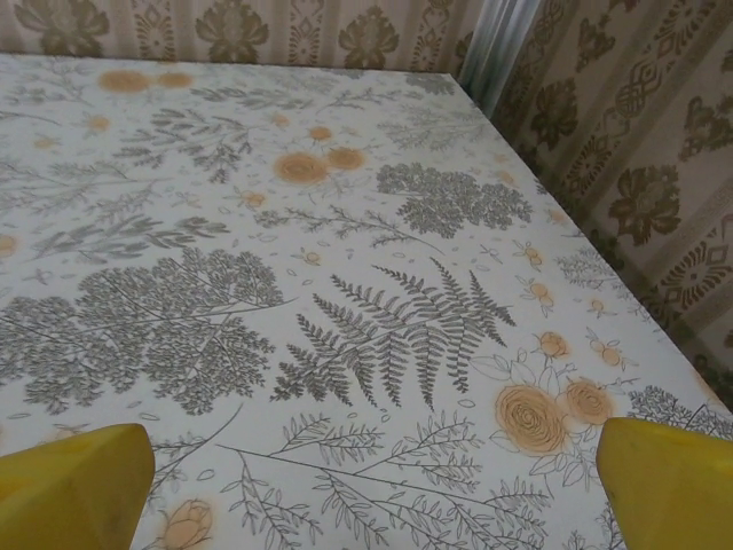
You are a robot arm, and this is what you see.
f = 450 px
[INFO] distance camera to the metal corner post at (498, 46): 50.5 cm.
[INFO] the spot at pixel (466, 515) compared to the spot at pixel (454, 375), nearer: The spot at pixel (466, 515).
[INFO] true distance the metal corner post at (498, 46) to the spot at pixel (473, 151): 17.6 cm.
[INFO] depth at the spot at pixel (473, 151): 41.9 cm.
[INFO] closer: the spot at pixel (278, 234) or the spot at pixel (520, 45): The spot at pixel (278, 234).
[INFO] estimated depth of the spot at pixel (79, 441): 8.3 cm.
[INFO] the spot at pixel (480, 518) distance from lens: 20.3 cm.
